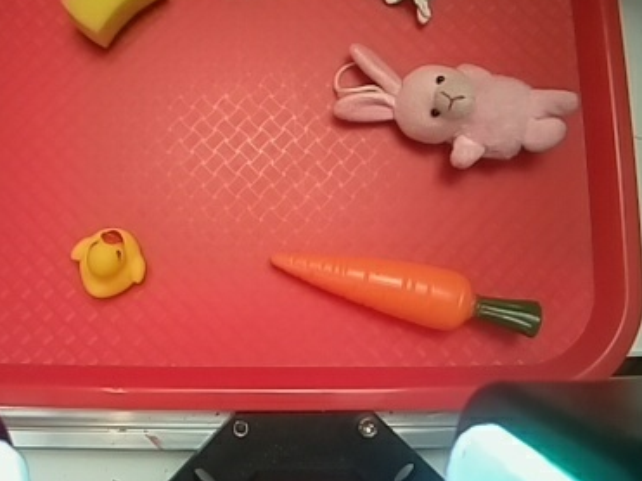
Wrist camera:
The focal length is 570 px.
Could you work out the distance between the carrot at (397, 291) and pixel (57, 424)?

About 185 mm apart.

How far does pixel (433, 246) lie from the point of view of this shot?

307 mm, roughly.

How far would I have to move to get from pixel (334, 232) to pixel (334, 130) in a straight line?

My estimate is 54 mm.

distance from camera to the carrot at (397, 291)?

Roughly 280 mm from the viewpoint.

